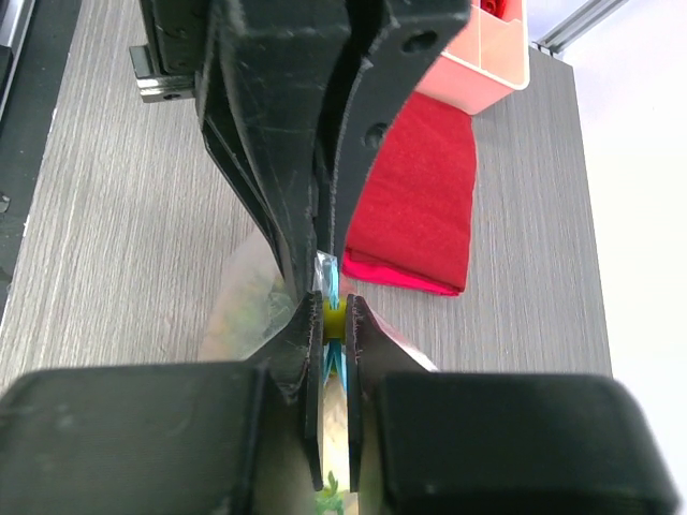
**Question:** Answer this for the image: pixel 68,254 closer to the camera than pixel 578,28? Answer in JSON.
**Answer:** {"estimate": true}

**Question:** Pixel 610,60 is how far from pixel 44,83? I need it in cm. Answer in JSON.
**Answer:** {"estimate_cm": 75.6}

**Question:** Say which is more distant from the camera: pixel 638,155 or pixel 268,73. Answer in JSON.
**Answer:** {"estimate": "pixel 638,155"}

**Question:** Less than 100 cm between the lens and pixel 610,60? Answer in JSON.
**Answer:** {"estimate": true}

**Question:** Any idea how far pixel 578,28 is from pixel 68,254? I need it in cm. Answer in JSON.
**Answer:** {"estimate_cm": 80.9}

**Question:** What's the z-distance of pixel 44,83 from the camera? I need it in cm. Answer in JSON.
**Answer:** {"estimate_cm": 36.7}

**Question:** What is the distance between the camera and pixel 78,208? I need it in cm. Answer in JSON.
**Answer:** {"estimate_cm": 35.3}

